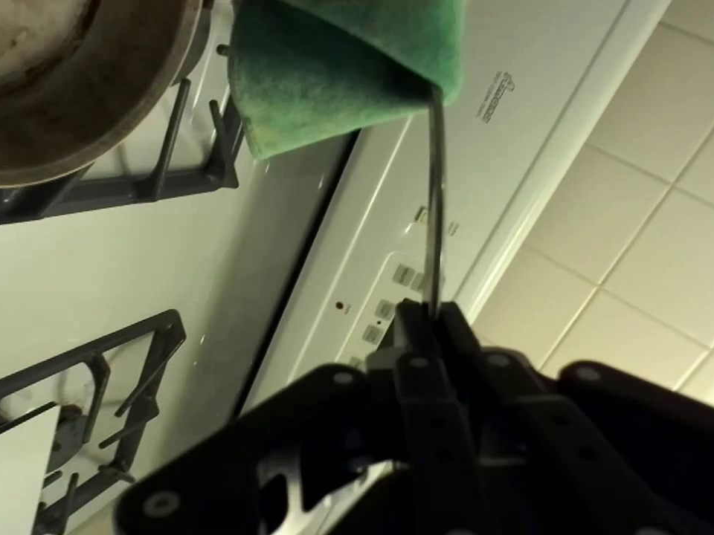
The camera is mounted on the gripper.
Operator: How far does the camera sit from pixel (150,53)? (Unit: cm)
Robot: 27.3 cm.
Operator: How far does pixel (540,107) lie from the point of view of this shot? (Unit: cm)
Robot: 42.6 cm, roughly.
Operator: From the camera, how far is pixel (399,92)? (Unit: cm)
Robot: Estimated at 15.3 cm.
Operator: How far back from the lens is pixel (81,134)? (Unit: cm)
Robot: Approximately 25.6 cm.
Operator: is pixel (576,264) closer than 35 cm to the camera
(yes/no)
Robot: no
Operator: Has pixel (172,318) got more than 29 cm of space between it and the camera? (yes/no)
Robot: yes
